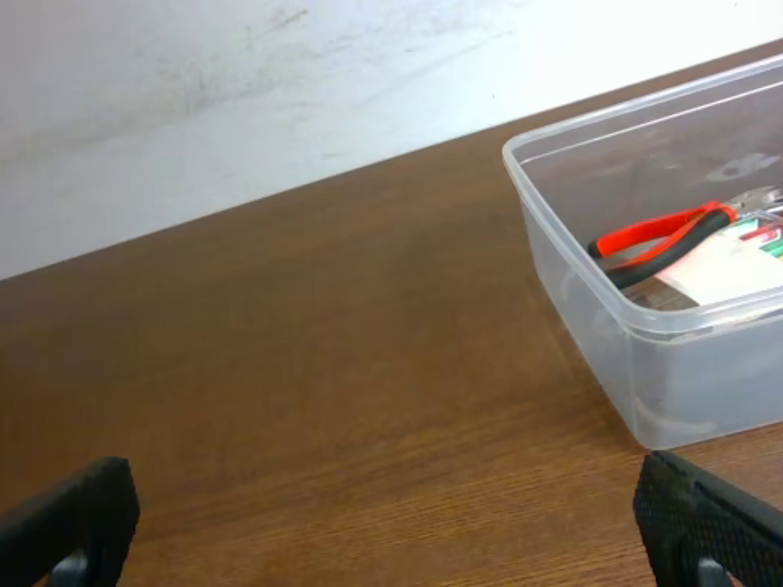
Input: Find the left/right offset of the container at (x=712, y=369) relative to the tips of the gripper. Measure in centimeters. Leave out the unit. Positive means right.
Output: 13.0
Input: Question for the scene: gripper goes 7 cm ahead in its facing direction — is the container at (x=712, y=369) still beyond it? Write 1 for yes and 0 for no.
Output: 1
